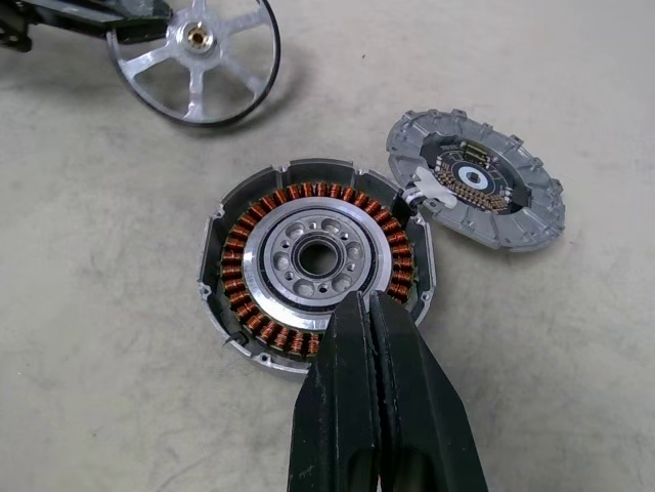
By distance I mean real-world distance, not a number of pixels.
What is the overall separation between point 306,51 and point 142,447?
22.7 centimetres

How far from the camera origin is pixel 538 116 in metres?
0.228

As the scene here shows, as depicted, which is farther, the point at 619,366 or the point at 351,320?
the point at 619,366

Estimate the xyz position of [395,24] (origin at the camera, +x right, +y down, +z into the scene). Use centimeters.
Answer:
(5.0, -14.8, 26.8)

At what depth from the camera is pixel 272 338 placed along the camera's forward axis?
143mm

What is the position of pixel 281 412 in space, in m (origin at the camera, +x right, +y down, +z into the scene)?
(-0.014, 0.060, 0.145)

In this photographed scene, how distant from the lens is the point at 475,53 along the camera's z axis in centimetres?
25.6

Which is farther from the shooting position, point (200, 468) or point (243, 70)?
point (243, 70)

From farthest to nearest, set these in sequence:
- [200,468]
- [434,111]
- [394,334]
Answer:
[434,111] > [200,468] > [394,334]

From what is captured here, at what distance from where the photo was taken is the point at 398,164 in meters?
0.173

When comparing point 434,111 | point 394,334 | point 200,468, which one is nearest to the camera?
point 394,334

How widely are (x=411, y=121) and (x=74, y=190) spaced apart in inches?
6.51

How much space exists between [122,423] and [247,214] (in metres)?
0.089

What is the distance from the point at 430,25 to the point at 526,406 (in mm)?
240

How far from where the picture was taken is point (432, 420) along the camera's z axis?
62 mm

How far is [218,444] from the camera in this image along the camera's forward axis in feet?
0.454

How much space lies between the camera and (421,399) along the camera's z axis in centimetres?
6.4

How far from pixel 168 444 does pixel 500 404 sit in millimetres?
122

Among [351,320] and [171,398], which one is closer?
[351,320]

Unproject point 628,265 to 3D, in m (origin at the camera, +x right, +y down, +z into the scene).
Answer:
(0.140, 0.010, 0.182)

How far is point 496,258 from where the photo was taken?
0.182 meters

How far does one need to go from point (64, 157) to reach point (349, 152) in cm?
14.3

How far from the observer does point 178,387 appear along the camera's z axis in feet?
0.483
